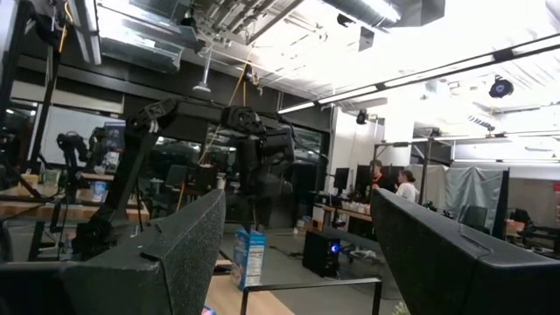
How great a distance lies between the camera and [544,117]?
4067 millimetres

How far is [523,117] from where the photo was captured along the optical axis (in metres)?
4.232

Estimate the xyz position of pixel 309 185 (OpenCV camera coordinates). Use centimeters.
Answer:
(53.8, 53.2, 501.4)

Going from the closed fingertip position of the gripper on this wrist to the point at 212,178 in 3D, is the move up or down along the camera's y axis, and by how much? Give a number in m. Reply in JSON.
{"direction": "down", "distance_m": 0.328}

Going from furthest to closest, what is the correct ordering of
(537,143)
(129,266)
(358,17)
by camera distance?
(537,143) → (358,17) → (129,266)

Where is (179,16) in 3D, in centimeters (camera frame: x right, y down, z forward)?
(-114.6, -161.7, 328.2)

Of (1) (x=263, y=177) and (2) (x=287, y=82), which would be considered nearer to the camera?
(1) (x=263, y=177)

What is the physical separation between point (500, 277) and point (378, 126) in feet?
17.737

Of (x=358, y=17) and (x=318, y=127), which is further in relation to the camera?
(x=318, y=127)

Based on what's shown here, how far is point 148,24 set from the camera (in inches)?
133.59

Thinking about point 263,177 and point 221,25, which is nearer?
point 263,177

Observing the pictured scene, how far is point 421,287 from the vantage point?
0.253 ft

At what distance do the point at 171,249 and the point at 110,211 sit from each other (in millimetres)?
693

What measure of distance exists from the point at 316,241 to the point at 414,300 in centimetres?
360.1

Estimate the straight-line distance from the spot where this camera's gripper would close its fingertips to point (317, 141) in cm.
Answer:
514.0

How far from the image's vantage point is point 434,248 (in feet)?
0.234

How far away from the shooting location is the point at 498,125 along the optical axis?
440.2cm

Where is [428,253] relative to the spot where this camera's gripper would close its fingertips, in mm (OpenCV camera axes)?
(28, 7, -35)

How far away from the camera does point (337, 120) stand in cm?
512.6

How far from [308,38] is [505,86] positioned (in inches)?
103.94

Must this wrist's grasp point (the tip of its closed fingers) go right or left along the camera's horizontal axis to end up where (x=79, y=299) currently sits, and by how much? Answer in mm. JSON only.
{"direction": "left", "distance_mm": 37}

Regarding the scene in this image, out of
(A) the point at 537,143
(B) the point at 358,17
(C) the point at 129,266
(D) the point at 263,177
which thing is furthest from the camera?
(A) the point at 537,143

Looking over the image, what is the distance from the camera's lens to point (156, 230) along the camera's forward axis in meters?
0.072

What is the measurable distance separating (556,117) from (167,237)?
5587mm

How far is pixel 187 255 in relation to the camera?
0.233 feet

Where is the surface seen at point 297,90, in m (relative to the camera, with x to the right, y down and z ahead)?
(0.317, -1.120, 4.915)

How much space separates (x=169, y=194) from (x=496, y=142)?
5.106 metres
